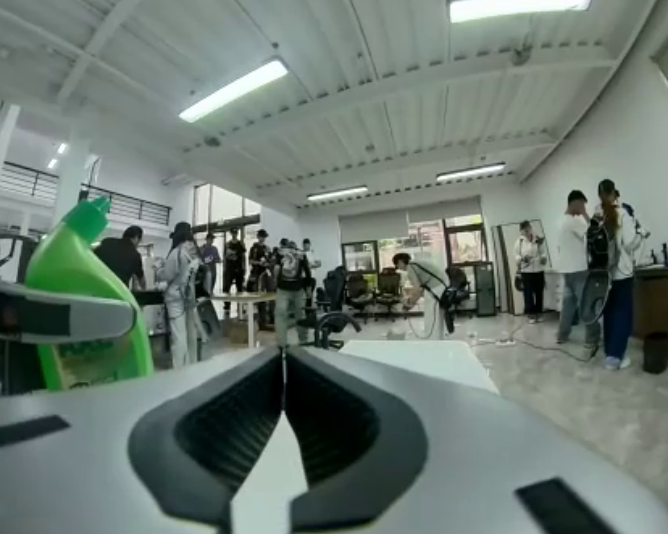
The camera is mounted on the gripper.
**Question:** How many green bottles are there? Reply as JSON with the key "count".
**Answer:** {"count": 1}

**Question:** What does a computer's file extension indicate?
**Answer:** It usually indicates the file's format, such as .txt for plain text.

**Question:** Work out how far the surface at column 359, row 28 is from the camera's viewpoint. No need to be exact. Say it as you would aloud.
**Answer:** one hundred forty-four centimetres

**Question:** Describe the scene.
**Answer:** A wide-angle view shows a large white room with ceiling lights, windows and office chairs. Several people stand around, some by tables. A gripper's dark jaws fill the foreground, with a green bottle to the left.

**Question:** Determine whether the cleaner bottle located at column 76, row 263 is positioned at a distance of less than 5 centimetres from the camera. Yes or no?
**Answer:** no

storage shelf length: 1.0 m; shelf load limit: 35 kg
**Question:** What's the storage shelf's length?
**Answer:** The storage shelf is 1.0 m long.

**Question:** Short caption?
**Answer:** People working in a bright, white-walled workshop

